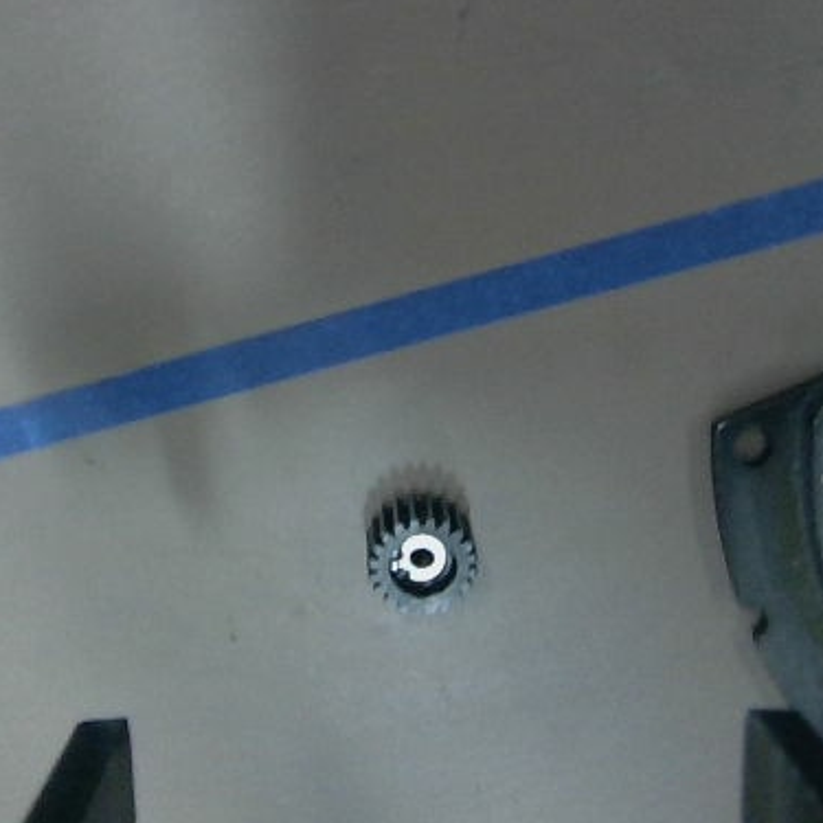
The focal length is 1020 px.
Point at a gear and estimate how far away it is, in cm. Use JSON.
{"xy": [422, 556], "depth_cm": 20.4}
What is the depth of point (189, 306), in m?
0.191
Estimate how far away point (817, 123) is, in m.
0.181
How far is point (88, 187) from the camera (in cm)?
18.4
